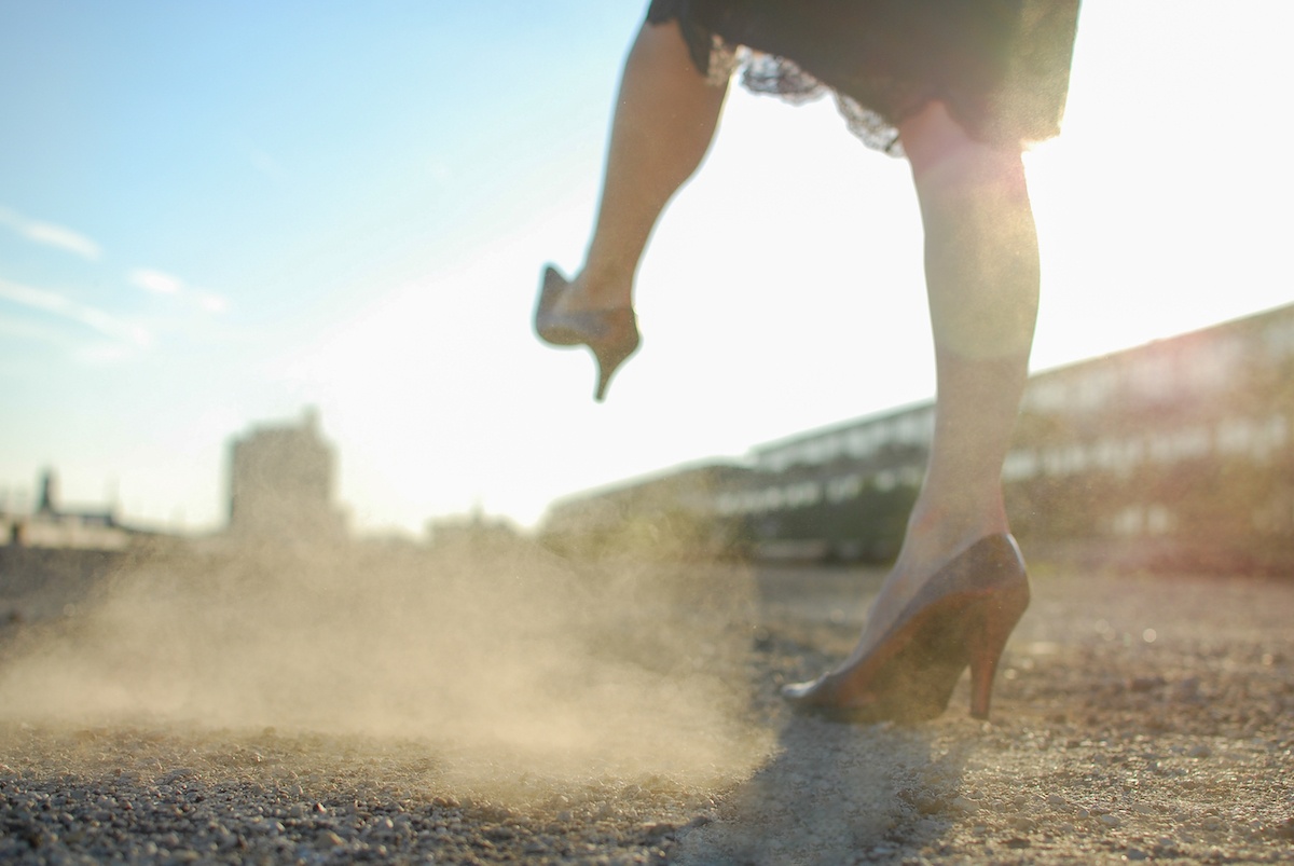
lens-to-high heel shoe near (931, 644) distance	111 cm
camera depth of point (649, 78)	123 cm
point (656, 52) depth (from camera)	123 cm
